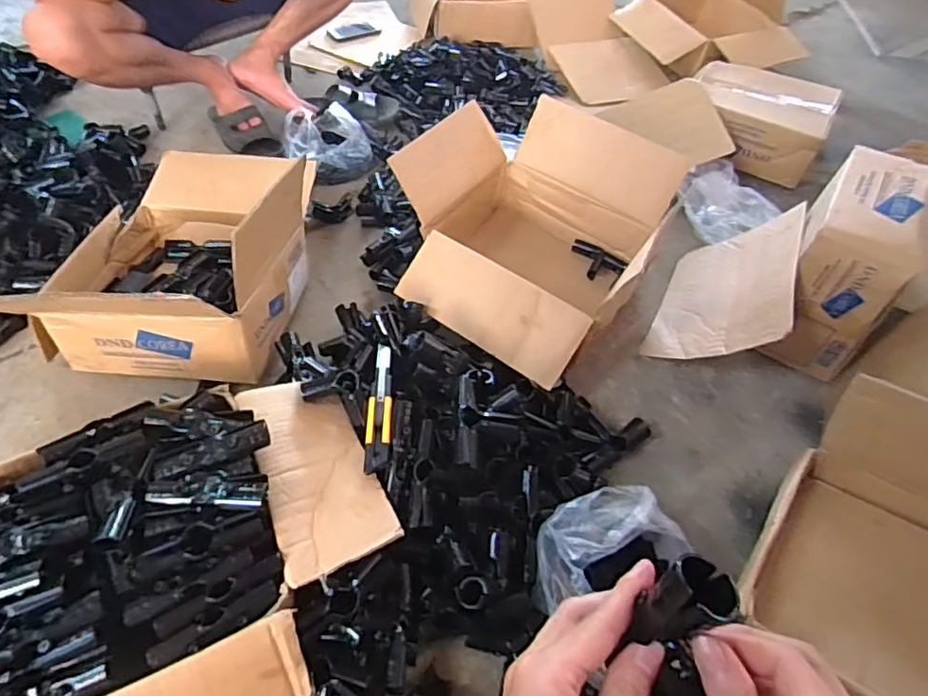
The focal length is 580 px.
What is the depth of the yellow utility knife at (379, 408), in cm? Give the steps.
Opposite edges: (384, 344), (375, 473)
Physical size across the line of sight ~ 17.4 cm
Size in pixels = sqrt((384 - 375)**2 + (473 - 344)**2) = 129 px
Depth = focal length * physical size / size in pixels = 580 * 17.4 / 129 = 78.2 cm
